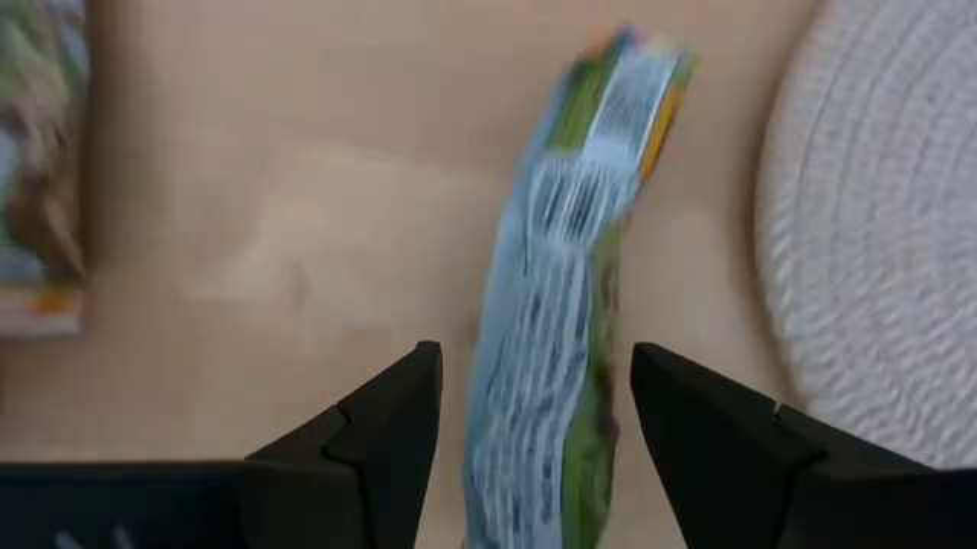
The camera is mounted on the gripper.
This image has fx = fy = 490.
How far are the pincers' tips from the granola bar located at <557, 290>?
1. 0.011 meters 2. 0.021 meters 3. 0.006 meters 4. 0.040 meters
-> 2. 0.021 meters
